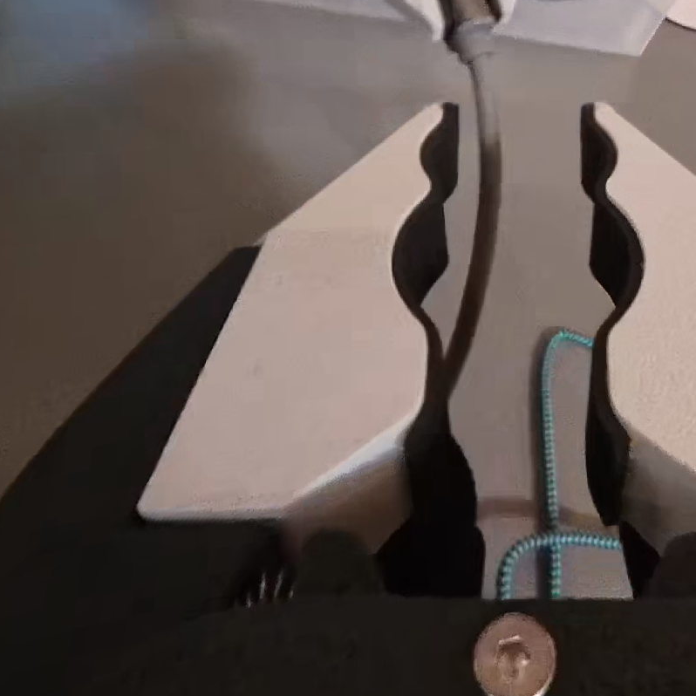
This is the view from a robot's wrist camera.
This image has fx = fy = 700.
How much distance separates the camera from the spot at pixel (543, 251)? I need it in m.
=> 0.284 metres
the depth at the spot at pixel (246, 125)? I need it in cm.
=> 29.9 centimetres
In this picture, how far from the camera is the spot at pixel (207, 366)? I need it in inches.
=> 3.4 inches
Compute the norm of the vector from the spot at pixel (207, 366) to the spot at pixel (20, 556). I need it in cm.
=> 2.2 centimetres
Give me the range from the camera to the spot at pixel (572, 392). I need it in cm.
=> 25.1 centimetres
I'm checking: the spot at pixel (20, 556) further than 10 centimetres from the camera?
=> no
